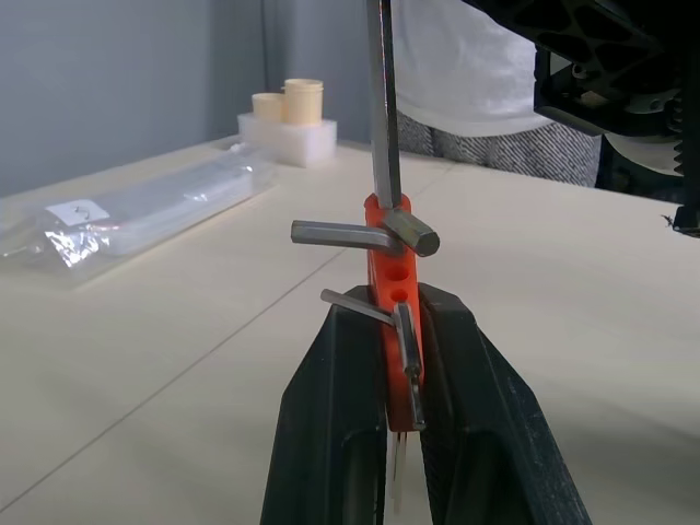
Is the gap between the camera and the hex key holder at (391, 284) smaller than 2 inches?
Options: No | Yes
No
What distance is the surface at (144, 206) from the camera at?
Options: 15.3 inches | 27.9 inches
15.3 inches
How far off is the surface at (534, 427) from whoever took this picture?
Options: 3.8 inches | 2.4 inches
2.4 inches
